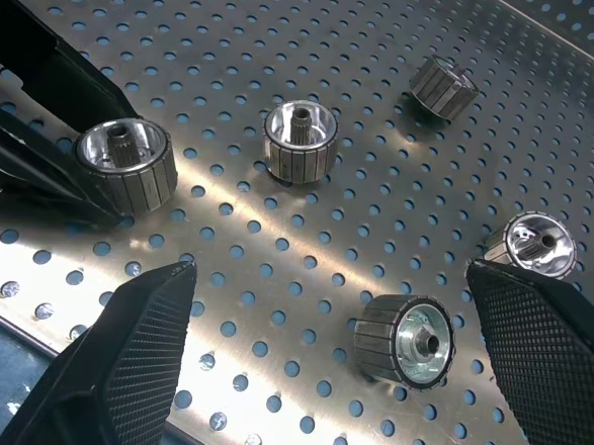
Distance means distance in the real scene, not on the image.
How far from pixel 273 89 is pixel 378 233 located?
0.349 ft

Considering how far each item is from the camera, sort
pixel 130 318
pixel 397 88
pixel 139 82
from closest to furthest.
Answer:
pixel 130 318
pixel 139 82
pixel 397 88

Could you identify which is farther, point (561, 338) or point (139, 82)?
point (139, 82)

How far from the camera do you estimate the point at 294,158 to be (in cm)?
18.9

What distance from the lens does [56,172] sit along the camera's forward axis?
0.451 ft

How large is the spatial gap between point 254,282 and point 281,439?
6.5 centimetres

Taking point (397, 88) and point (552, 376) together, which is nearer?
point (552, 376)

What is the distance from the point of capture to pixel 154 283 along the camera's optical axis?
0.08 metres

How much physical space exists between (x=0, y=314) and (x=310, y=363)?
12.2cm

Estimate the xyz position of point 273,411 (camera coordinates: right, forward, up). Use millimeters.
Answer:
(-9, 157, -76)

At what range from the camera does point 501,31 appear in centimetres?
35.5

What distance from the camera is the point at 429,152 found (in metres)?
0.26

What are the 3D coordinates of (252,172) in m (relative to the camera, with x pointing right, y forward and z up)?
(-0.023, 0.207, 0.026)

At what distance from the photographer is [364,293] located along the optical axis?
0.20m

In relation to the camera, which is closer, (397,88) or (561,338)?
(561,338)

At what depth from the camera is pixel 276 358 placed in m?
0.17

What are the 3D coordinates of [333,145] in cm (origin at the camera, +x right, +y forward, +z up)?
(1.8, 19.4, 3.7)

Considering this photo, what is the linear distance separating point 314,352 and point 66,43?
0.550 feet

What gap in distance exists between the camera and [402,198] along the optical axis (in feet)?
0.76

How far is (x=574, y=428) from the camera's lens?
6.6 centimetres

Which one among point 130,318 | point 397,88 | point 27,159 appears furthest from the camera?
point 397,88

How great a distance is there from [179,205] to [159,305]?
11.3cm

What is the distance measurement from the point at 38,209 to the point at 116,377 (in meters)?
0.13
